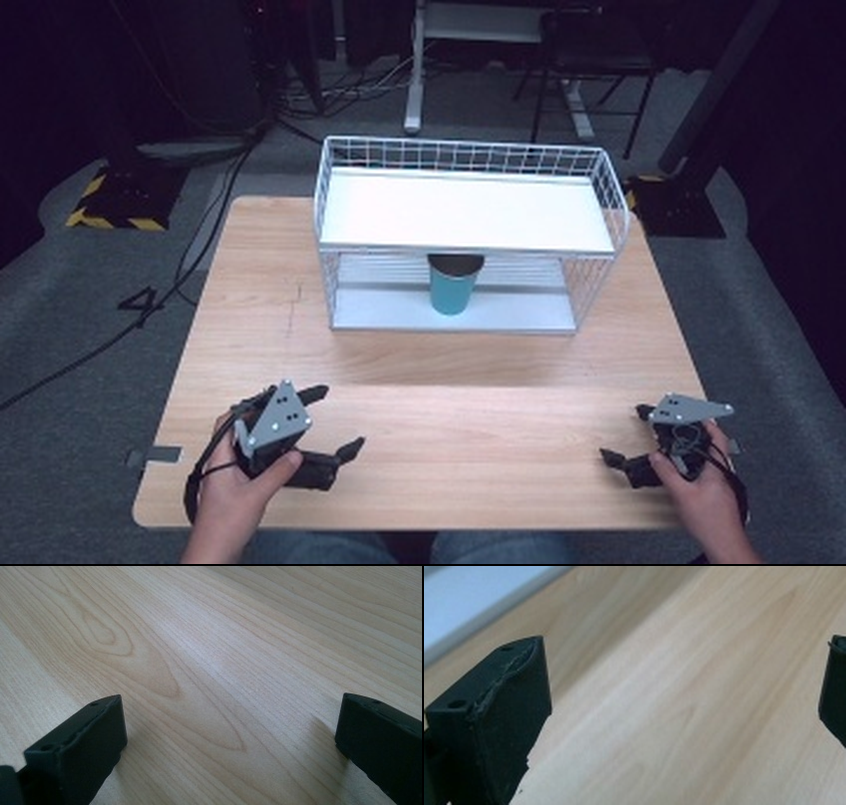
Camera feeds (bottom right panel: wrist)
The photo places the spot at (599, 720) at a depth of 0.223 metres.
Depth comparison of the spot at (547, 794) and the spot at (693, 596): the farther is the spot at (693, 596).
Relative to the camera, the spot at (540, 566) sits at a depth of 0.301 metres.
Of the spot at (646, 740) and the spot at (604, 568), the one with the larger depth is the spot at (604, 568).
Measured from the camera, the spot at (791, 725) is 0.210 metres away.
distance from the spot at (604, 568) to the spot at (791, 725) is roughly 0.208 metres
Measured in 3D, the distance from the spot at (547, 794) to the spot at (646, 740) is 0.062 metres.
